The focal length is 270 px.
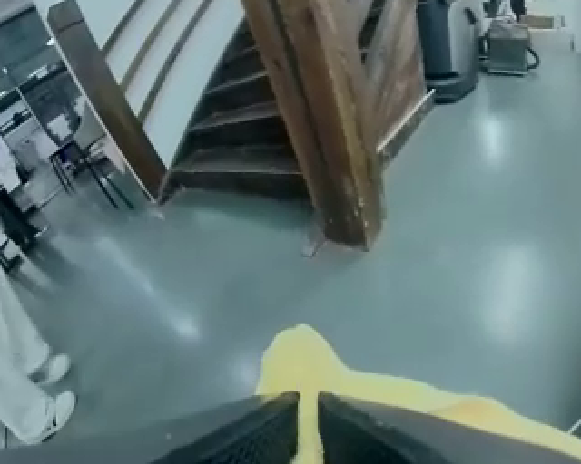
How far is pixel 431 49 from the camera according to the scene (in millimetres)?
1314

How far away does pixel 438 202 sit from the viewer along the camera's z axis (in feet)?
2.739

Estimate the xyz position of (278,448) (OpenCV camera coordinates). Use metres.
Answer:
(-0.006, 0.082, 0.085)

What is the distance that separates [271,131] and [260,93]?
0.338m

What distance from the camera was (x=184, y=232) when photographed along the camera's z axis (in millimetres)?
1274

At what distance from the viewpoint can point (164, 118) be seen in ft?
5.372

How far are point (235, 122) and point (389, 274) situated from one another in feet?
3.602

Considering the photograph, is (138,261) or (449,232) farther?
(138,261)

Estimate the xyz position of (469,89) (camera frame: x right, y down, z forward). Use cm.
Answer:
(113.7, -95.7, 148.9)

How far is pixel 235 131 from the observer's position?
1.407m

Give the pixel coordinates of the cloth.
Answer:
(494, 426)

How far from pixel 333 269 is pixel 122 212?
5.909ft

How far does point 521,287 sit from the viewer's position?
20.08 inches

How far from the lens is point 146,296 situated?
1.006 metres

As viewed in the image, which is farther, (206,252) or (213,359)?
(206,252)

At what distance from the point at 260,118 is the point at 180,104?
2.641 ft

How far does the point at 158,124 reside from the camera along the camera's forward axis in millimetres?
1617

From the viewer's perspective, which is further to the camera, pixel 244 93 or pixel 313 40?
pixel 244 93
